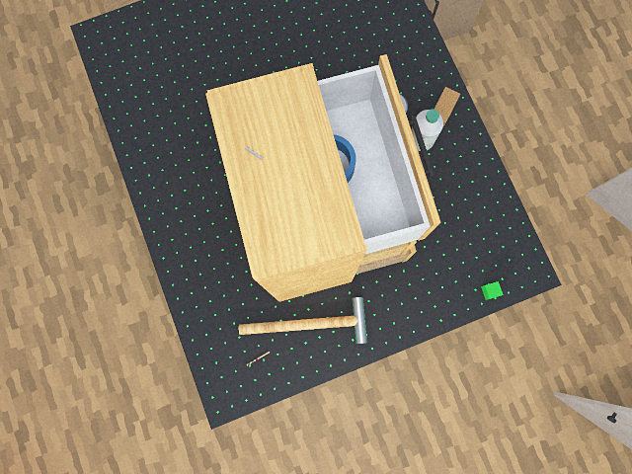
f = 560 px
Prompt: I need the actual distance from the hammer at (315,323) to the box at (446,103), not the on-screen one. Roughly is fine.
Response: Roughly 0.7 meters

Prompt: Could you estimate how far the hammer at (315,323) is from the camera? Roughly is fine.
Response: Roughly 1.4 meters

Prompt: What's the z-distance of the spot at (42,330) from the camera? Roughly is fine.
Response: Roughly 2.2 meters

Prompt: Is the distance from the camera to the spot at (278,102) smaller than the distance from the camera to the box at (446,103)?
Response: Yes

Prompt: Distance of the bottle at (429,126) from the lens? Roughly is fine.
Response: Roughly 1.3 meters

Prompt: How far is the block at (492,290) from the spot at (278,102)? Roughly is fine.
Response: Roughly 0.7 meters

